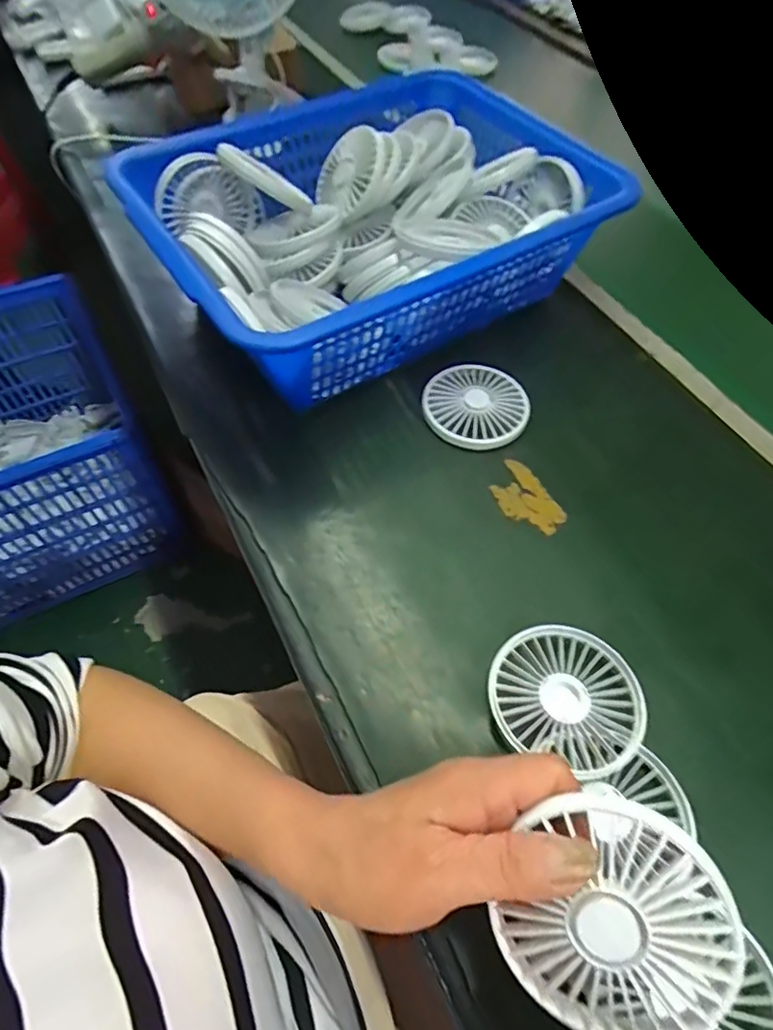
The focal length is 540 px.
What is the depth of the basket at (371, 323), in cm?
50.8
